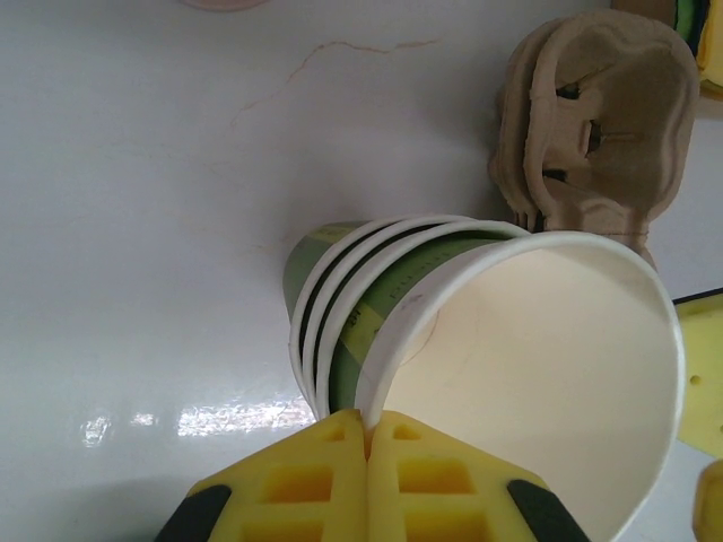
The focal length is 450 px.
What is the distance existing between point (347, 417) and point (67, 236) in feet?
0.635

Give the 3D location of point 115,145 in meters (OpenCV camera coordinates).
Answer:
(-0.119, -0.060, 0.212)

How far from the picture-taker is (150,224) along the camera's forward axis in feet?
0.733

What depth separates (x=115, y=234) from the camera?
219 millimetres

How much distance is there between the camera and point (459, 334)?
0.172 m

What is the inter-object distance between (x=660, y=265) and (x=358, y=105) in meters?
0.270

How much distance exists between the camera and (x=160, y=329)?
0.234 meters

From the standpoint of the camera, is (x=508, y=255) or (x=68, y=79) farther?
(x=68, y=79)

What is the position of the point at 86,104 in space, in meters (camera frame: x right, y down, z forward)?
(-0.129, -0.078, 0.205)

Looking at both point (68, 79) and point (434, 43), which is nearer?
point (68, 79)

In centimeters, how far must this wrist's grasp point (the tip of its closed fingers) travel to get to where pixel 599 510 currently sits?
7.1

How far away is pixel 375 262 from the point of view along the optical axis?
11.6cm

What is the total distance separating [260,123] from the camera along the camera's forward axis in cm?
23.1

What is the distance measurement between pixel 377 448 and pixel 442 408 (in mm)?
96

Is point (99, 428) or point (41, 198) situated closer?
point (41, 198)

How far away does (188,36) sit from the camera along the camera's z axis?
21.3cm

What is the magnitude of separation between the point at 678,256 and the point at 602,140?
152 millimetres

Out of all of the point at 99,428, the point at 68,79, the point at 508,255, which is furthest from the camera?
the point at 99,428

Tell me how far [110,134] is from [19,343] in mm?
111

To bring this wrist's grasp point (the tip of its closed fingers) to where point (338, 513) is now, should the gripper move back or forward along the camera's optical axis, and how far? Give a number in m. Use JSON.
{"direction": "back", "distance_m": 0.037}

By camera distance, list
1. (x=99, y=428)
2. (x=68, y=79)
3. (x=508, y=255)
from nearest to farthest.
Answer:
1. (x=508, y=255)
2. (x=68, y=79)
3. (x=99, y=428)

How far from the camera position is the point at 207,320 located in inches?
9.49

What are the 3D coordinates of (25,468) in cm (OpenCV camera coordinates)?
(-17.3, 10.1, 22.6)

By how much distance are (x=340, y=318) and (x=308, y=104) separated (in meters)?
0.161

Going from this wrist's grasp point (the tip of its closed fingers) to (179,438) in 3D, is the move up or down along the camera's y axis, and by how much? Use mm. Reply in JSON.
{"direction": "down", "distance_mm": 60}

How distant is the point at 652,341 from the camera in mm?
110

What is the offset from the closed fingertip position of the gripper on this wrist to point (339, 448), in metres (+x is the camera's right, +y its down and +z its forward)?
(-0.005, -0.005, -0.019)
